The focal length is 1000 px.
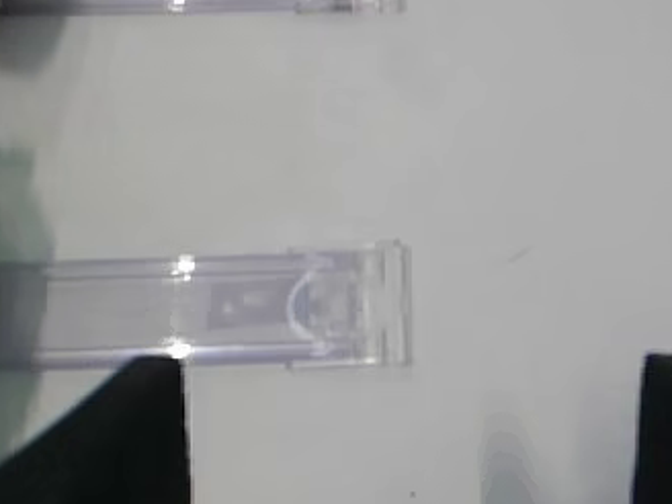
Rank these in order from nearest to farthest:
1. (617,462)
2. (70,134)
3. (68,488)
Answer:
(68,488) < (617,462) < (70,134)

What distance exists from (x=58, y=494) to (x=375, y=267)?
0.230 m

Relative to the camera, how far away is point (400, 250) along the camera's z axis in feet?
1.036

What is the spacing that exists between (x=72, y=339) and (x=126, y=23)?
0.365 feet

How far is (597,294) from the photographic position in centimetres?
30.6

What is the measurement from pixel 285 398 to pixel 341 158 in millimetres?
80

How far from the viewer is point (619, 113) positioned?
0.324m

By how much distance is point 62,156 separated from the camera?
1.102 ft

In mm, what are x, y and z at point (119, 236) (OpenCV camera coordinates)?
(-68, -5, 325)

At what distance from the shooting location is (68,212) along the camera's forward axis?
0.330 meters

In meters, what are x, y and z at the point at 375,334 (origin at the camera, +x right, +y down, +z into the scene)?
(0.012, 0.026, 0.308)

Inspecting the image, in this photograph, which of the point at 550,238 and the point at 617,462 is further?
the point at 550,238

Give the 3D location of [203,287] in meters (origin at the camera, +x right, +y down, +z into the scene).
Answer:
(-0.041, 0.011, 0.318)

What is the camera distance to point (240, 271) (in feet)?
1.044

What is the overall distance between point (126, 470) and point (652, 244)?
24.2cm

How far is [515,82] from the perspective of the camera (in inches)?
13.03

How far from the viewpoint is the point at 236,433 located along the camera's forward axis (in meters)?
0.303

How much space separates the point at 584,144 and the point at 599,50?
0.036m

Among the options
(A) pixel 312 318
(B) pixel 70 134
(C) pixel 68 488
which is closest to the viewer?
(C) pixel 68 488

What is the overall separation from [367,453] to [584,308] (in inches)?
3.14

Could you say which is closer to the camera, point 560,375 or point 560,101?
point 560,375

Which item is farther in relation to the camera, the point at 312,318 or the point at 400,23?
the point at 400,23

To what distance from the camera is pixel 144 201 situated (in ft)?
1.078
